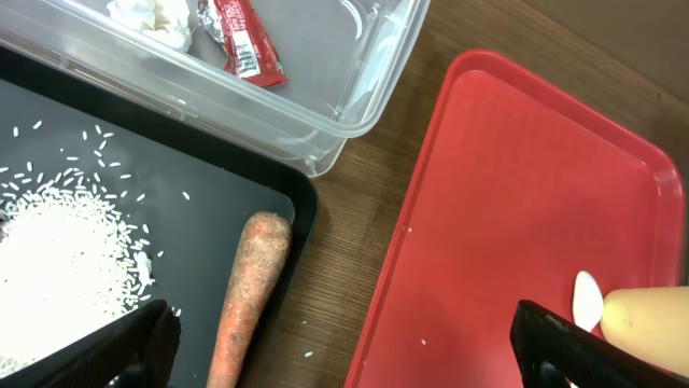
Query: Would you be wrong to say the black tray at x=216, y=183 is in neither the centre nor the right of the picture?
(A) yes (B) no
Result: (B)
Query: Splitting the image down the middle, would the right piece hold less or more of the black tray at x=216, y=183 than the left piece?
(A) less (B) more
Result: (A)
